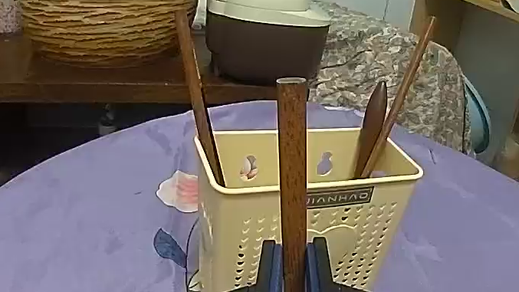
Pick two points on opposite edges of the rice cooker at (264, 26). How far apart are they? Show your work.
Real size ≈ 22.3 cm
Edge pixels: (206, 21), (328, 32)
Size in pixels = √((328 - 206)² + (32 - 21)²) = 122 px
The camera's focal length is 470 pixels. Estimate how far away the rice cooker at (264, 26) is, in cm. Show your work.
Distance = focal length × real size / size in pixels = 470 × 22.3 / 122 = 85.9 cm
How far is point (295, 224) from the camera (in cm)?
11.5
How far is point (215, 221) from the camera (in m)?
0.27
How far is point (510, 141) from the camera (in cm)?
121.0
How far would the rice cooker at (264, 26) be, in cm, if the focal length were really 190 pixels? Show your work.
Distance = focal length × real size / size in pixels = 190 × 22.3 / 122 = 34.7 cm
